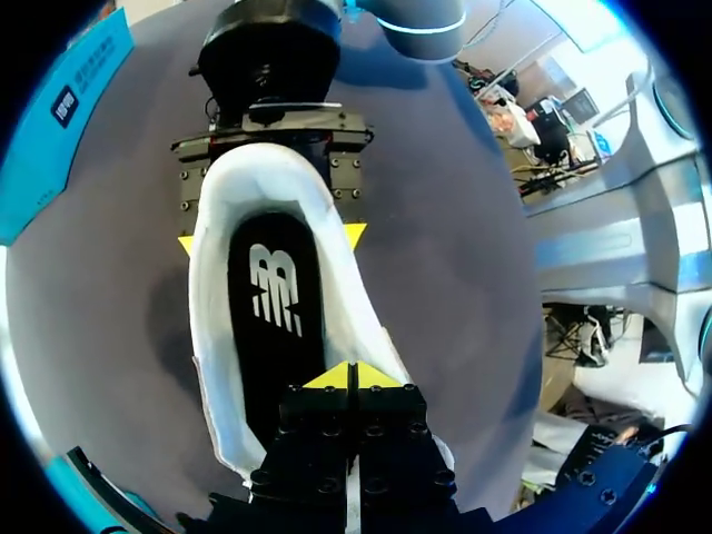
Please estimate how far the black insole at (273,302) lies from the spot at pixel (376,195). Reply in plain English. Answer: Going straight from the black insole at (273,302) to the spot at pixel (376,195) covers 13.5 cm.
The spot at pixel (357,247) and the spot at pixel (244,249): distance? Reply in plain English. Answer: The estimated distance from the spot at pixel (244,249) to the spot at pixel (357,247) is 9.7 cm.
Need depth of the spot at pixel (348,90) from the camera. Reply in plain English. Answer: Seen from the camera, the spot at pixel (348,90) lies at a depth of 21.6 cm.
